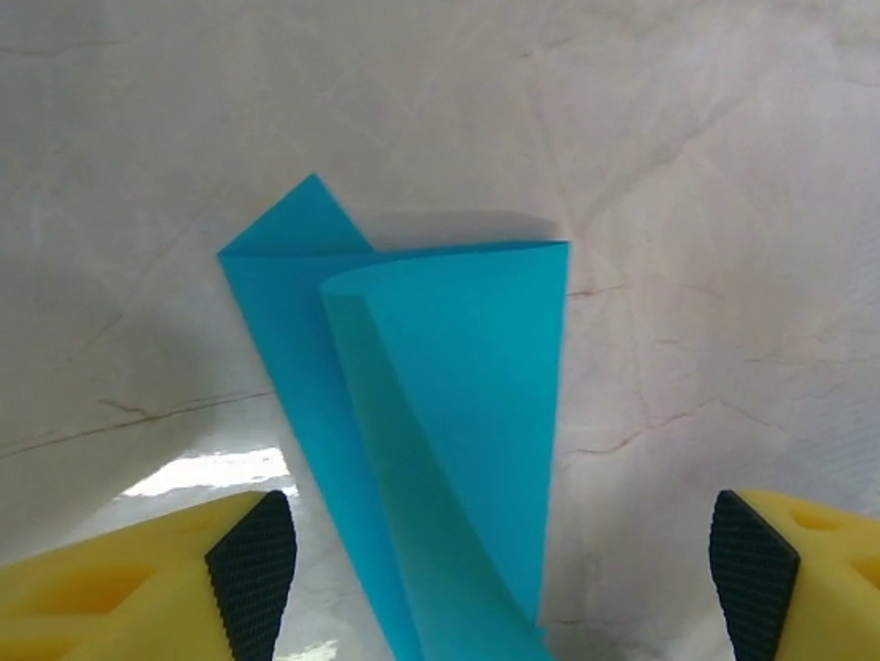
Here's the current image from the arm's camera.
Question: How far across, left or right, is the blue paper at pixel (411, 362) from the jaws? (in mm)
Answer: 17 millimeters left.

Question: In the wrist camera's image, what's the vertical gap between the blue paper and the gripper's pointing direction? (in mm)
Answer: 5 millimeters up.

